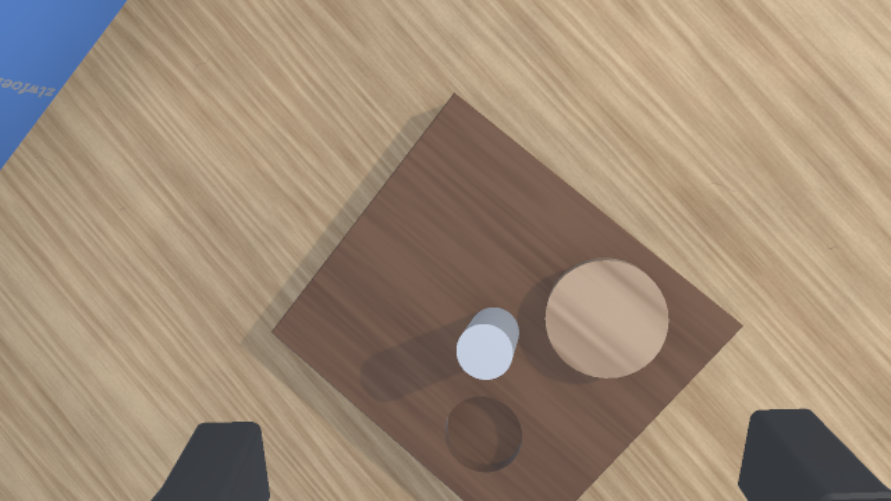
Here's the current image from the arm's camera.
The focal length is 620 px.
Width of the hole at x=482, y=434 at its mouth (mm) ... 23
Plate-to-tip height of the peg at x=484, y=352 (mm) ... 23
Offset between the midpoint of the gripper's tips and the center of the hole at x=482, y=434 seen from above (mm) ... 36
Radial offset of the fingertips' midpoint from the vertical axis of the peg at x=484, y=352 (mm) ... 11
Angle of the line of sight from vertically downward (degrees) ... 12
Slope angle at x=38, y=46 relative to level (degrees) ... 90
